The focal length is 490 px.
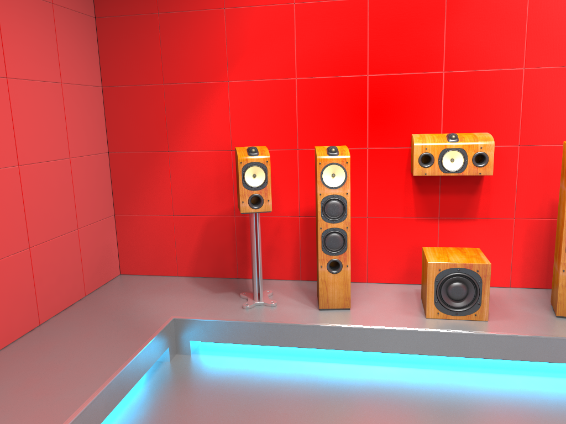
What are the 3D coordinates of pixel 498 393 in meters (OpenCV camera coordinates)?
(1.16, 0.97, 2.63)

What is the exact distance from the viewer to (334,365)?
9.75ft

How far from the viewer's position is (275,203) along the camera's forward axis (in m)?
3.67

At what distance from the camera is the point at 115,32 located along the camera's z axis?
3.64m

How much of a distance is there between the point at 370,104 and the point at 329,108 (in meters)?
0.28

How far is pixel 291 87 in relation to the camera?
11.4 feet

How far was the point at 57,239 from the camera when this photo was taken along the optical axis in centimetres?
323

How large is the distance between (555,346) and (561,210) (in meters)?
0.80

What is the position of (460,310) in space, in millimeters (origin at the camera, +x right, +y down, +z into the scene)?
(1063, 592, 2942)

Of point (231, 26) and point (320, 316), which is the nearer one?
point (320, 316)

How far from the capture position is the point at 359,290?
3.51 metres

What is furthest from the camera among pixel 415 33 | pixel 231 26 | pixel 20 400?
pixel 231 26

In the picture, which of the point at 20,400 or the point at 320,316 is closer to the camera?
the point at 20,400

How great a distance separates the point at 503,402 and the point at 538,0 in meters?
2.43

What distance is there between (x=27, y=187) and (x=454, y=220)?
2795 millimetres

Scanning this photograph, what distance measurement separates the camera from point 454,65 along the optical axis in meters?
3.26

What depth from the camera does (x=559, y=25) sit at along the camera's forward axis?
3.10 m

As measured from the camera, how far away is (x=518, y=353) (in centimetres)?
276

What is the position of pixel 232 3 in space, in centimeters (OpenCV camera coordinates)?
(-36, -147, 344)

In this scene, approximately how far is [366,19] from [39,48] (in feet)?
6.92

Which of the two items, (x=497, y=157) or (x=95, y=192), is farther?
(x=95, y=192)

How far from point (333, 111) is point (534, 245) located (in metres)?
1.68

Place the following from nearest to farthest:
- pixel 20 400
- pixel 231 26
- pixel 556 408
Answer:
pixel 20 400
pixel 556 408
pixel 231 26
